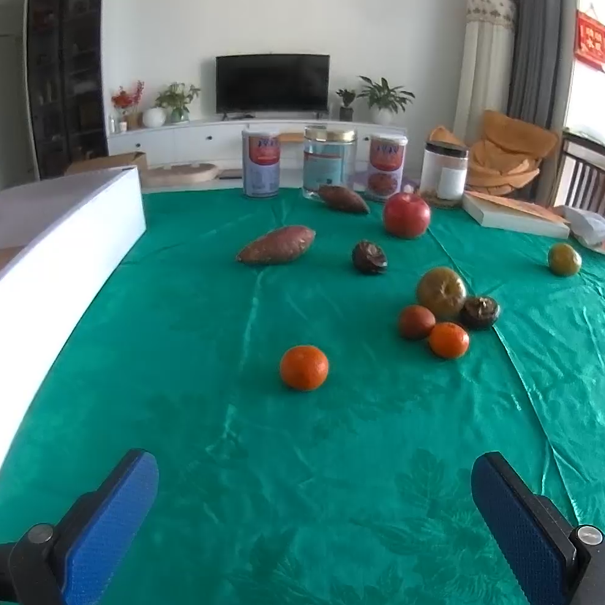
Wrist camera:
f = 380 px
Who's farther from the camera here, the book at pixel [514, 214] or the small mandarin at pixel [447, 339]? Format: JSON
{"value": "book"}
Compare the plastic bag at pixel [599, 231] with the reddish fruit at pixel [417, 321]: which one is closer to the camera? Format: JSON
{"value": "reddish fruit"}
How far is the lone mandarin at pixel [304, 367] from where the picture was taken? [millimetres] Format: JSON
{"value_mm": 269}
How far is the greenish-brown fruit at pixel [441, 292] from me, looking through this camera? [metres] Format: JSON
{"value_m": 0.337}
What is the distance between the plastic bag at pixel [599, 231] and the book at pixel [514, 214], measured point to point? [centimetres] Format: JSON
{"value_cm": 19.7}
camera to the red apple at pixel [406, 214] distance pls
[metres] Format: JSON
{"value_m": 0.483}
